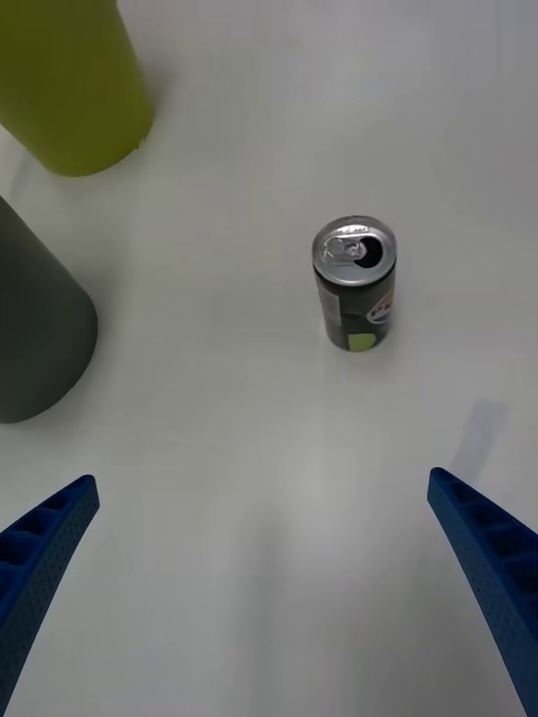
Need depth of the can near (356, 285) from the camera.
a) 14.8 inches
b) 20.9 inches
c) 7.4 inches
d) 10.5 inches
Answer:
d) 10.5 inches
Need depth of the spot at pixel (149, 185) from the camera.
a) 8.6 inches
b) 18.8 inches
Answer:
b) 18.8 inches
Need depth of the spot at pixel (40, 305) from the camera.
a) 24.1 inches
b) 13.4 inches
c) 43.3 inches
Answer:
b) 13.4 inches
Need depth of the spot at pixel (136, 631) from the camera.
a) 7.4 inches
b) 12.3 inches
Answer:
b) 12.3 inches
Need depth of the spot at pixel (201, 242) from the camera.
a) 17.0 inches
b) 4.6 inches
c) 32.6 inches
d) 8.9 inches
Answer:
a) 17.0 inches
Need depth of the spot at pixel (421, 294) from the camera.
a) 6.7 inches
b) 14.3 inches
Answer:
b) 14.3 inches
